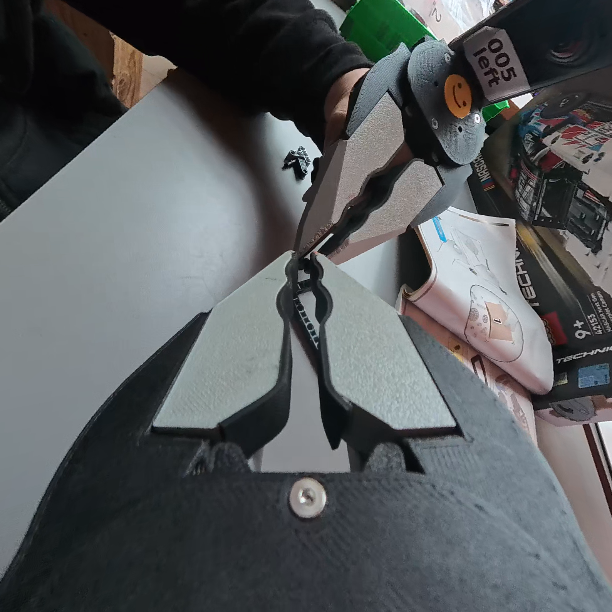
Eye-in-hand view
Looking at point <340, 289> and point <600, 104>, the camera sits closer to point <340, 289>.
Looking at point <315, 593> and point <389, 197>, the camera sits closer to point <315, 593>.
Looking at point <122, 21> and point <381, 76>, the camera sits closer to point <381, 76>.
